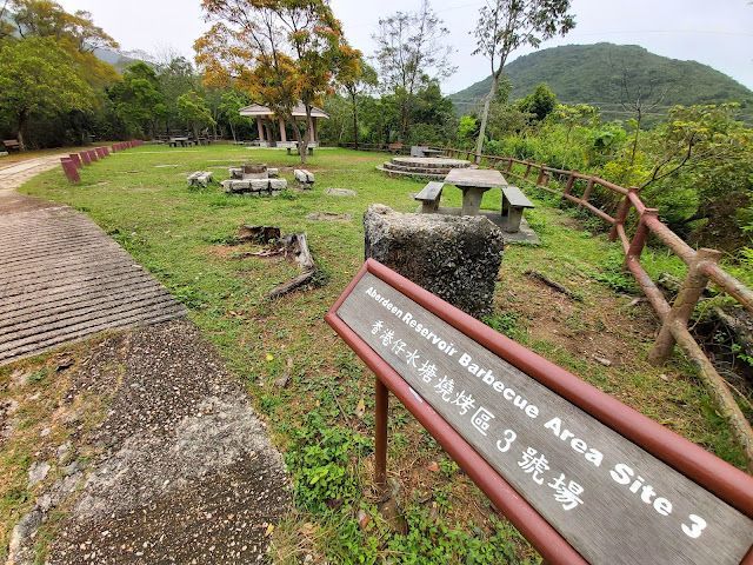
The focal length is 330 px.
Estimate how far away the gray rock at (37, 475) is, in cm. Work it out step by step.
Endpoints: (47, 462), (28, 485)
True span ≈ 17.1 cm
Span in the image = √((47 − 28)² + (485 − 462)²) = 30 px
Distance = focal length × true span / span in the image = 330 × 17.1 / 30 = 188.1 cm
